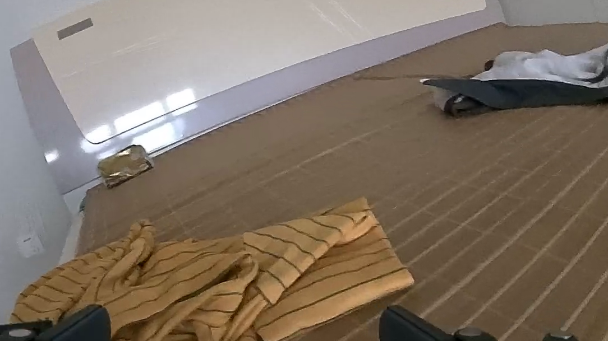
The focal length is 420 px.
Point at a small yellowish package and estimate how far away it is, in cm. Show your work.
Location: (127, 166)
Edges: (99, 177), (147, 153)
Size in the image = √((147 − 99)² + (177 − 153)²) = 54 px
Real size ≈ 14.1 cm
Depth = focal length × real size ÷ size in the image = 420 × 14.1 ÷ 54 = 109.7 cm
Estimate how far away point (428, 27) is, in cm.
132.9
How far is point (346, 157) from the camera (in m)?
0.602
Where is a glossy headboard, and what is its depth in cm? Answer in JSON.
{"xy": [247, 68], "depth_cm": 121.5}
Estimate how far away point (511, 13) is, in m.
1.383
